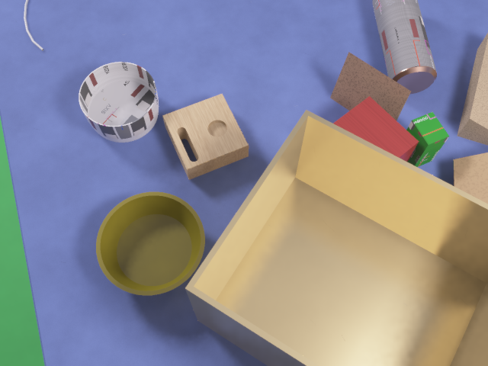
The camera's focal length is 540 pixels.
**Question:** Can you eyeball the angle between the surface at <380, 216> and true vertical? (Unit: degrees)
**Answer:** 0

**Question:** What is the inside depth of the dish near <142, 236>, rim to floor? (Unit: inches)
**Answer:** 1.0

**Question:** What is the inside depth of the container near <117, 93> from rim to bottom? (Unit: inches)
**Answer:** 1.3

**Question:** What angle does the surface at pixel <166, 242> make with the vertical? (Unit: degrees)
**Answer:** 90

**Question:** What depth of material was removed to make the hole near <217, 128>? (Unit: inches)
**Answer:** 0.2

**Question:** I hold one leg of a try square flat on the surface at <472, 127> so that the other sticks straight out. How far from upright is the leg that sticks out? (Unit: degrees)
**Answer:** 90

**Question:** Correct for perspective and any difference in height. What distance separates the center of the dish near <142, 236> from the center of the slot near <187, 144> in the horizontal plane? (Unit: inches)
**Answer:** 4.7

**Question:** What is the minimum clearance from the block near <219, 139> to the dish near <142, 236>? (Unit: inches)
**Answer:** 1.4

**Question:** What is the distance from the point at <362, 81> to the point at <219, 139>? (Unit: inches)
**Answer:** 6.8

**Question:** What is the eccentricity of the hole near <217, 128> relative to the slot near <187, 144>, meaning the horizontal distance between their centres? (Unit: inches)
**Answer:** 1.5

